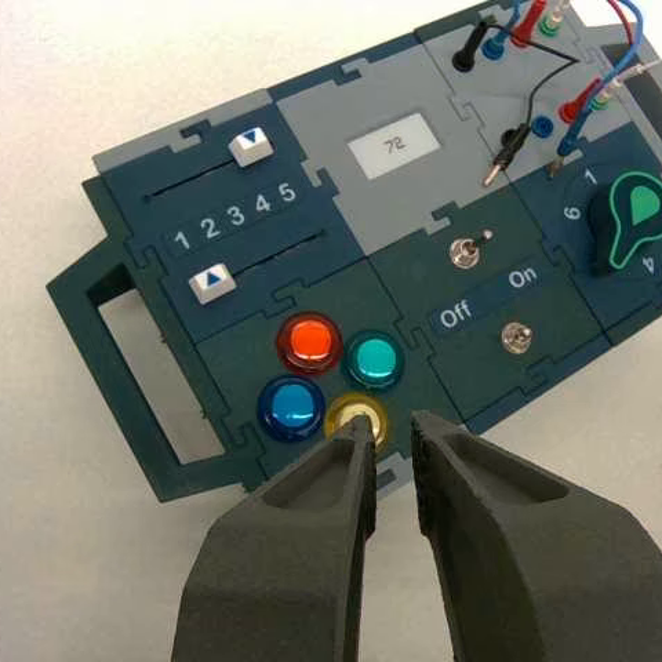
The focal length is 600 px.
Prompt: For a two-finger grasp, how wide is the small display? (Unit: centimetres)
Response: Approx. 2.5 centimetres

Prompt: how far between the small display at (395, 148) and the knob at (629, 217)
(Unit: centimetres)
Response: Approx. 13.4 centimetres

